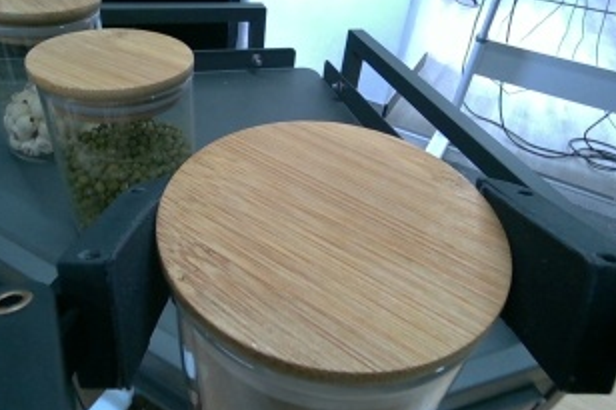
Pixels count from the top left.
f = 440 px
how wide the lid near x=333, y=245 is? Use a full sentence.
=> The width of the lid near x=333, y=245 is 6.1 centimeters.
Ranking the green jar near x=111, y=129 and the lid near x=333, y=245 by distance from the camera, which comes out farther? Use a full sentence.
=> Comparing the green jar near x=111, y=129 with the lid near x=333, y=245, the object at greater depth is the green jar.
